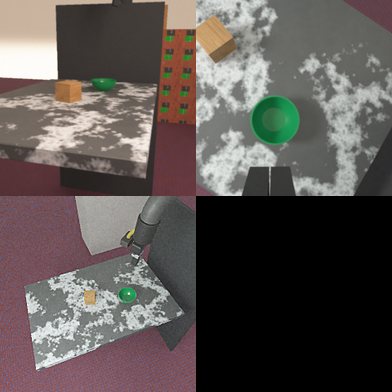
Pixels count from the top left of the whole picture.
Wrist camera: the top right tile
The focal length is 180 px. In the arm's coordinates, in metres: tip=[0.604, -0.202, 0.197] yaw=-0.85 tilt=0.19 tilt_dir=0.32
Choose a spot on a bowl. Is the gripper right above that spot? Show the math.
Bowl: pixel (275, 120)
Spot straight below the gripper: (262, 134)
Error right in the picture ≈ 0.027 m
Error up in the picture ≈ 0.027 m
Picture right, in the arm's axes = (cos(yaw), sin(yaw)) = (cos(-0.85), sin(-0.85)) = (0.660, -0.751)
Picture up, in the arm's axes = (-sin(yaw), cos(yaw)) = (0.751, 0.660)
Move = error right * picture right + error up * picture up = 0.027 * (0.660, -0.751) + 0.027 * (0.751, 0.660) = (0.038, -0.002) m
Goal = tip + move = (0.604, -0.202) + (0.038, -0.002) = (0.642, -0.204) m
Length of the move = sqrt(0.038^2 + (-0.002)^2) = 0.038 m
Lined up (within 0.02 m)? 0.038 >= 0.02, so no
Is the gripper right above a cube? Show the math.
Cube: pixel (214, 39)
Spot straight below the gripper: (262, 134)
Error right in the picture ≈ -0.087 m
Error up in the picture ≈ 0.178 m
Picture right, in the arm's axes = (cos(yaw), sin(yaw)) = (cos(-0.85), sin(-0.85)) = (0.660, -0.751)
Picture up, in the arm's axes = (-sin(yaw), cos(yaw)) = (0.751, 0.660)
Move = error right * picture right + error up * picture up = -0.087 * (0.660, -0.751) + 0.178 * (0.751, 0.660) = (0.076, 0.183) m
Goal = tip + move = (0.604, -0.202) + (0.076, 0.183) = (0.680, -0.019) m
Length of the move = sqrt(0.076^2 + 0.183^2) = 0.198 m
Lined up (within 0.02 m)? 0.198 >= 0.02, so no
